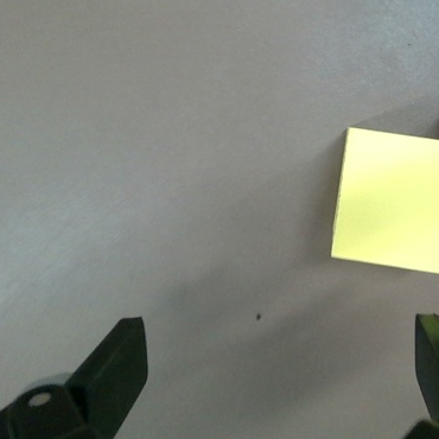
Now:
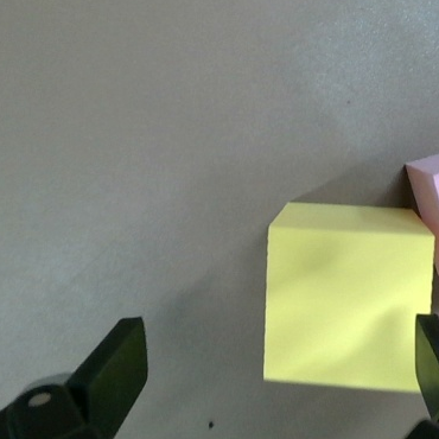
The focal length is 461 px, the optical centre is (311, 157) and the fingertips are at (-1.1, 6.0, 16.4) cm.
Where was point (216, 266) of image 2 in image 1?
[278, 176]
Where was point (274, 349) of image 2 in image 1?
[343, 232]
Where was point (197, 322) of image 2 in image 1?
[255, 225]
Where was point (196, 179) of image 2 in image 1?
[268, 99]
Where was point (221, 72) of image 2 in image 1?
[300, 7]
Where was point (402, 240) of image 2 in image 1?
out of view
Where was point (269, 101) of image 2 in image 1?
[341, 37]
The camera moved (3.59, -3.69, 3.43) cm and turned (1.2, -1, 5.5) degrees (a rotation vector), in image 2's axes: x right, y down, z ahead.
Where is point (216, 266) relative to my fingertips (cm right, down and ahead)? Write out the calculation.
Match in image 1: (278, 176)
Lens distortion: small
Corrected for the turn = (278, 176) rotated by (-1.2, 1, -5.5) degrees = (288, 188)
Shift in y = 188 - 266 = -78 px
Pixels from centre = 188 - 157 = 31 px
Depth = (focal length × move down - pixels from centre × move ahead) / shift = (461 × (-3.69) - 31 × 3.43) / (-78) = (-1701.09 - 106.33) / (-78) = -1807.42 / (-78) = 23.2 cm
Right of the camera = (x - centre x) × depth / focal length = (216 - 311) × 23.2 / 461 = -4.8 cm
Down from the camera = (y - centre y) × depth / focal length = (266 - 157) × 23.2 / 461 = 5.5 cm
From the fingertips = (right, down, depth) - fingertips = (-4.8, 5.5, 23.2) - (-1.1, 6.0, 16.4) = (-3.7, -0.5, 6.8) cm
Would closing now pinch that exact spot? no
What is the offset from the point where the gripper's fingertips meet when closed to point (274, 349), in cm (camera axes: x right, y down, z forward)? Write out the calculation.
Match in image 1: (343, 232)
Lens distortion: small
Corrected for the turn = (343, 232) rotated by (-1.2, 1, -5.5) degrees = (359, 238)
Shift in y = 238 - 349 = -111 px
Pixels from centre = 238 - 157 = 81 px
Depth = (focal length × move down - pixels from centre × move ahead) / shift = (461 × (-3.69) - 81 × 3.43) / (-111) = (-1701.09 - 277.83) / (-111) = -1978.92 / (-111) = 17.8 cm
Right of the camera = (x - centre x) × depth / focal length = (274 - 311) × 17.8 / 461 = -1.4 cm
Down from the camera = (y - centre y) × depth / focal length = (349 - 157) × 17.8 / 461 = 7.4 cm
From the fingertips = (right, down, depth) - fingertips = (-1.4, 7.4, 17.8) - (-1.1, 6.0, 16.4) = (-0.3, 1.4, 1.4) cm
Would closing now pinch that exact spot? maybe
